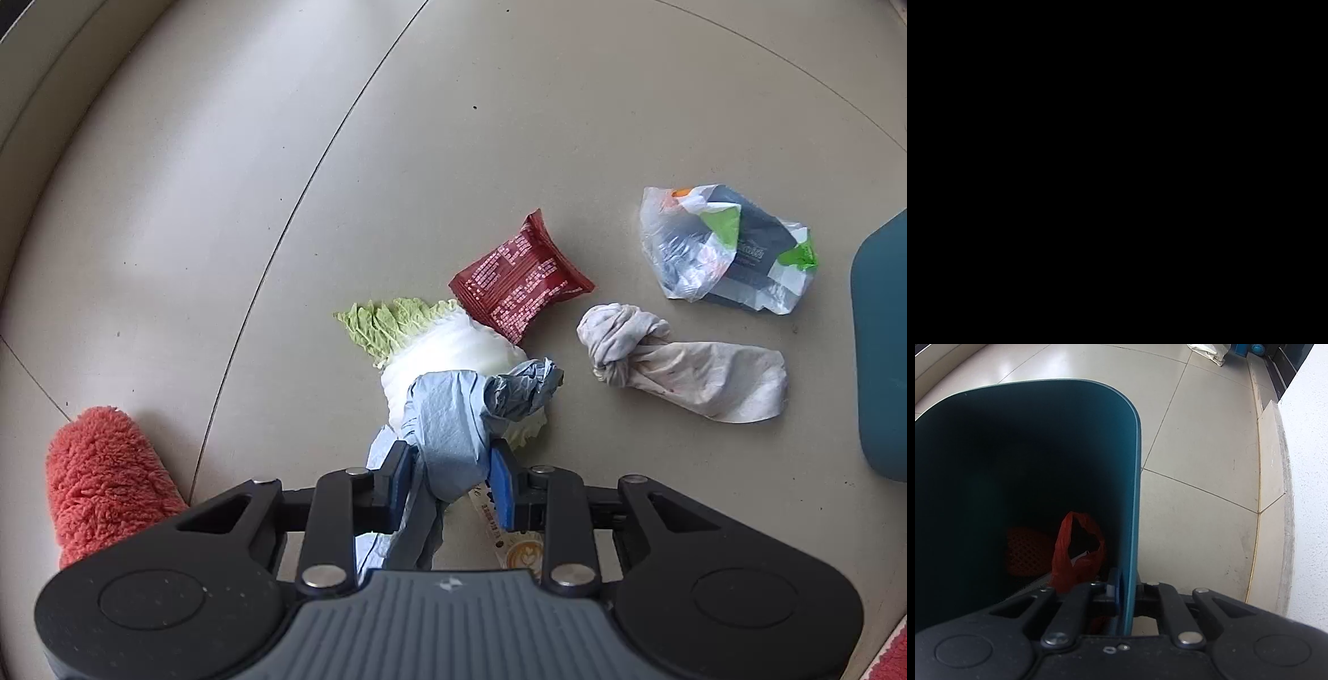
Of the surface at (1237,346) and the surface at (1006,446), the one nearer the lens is the surface at (1006,446).
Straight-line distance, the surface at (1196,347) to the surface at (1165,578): 92.8 centimeters.
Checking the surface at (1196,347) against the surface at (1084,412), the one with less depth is the surface at (1084,412).
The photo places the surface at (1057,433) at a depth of 18.6 centimeters.
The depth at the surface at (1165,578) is 37.0 centimeters.
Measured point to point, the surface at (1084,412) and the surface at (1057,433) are 3.8 centimeters apart.
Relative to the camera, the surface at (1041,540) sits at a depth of 33.1 centimeters.
